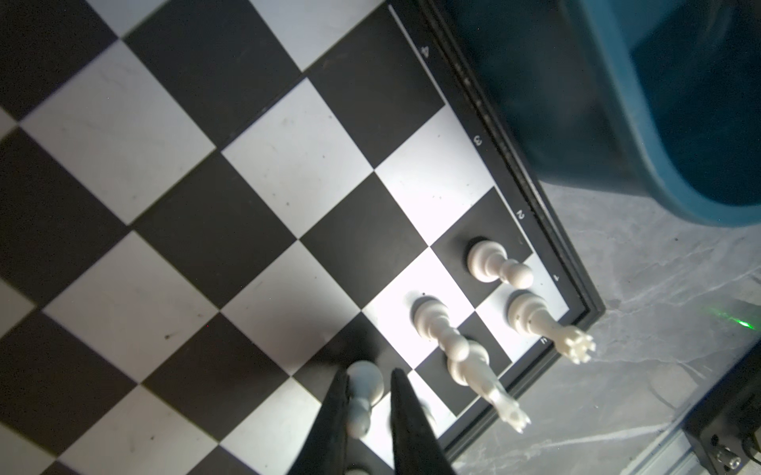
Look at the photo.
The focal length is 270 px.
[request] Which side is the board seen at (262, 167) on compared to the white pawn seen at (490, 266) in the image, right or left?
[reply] left
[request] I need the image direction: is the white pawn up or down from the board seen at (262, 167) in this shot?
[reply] down
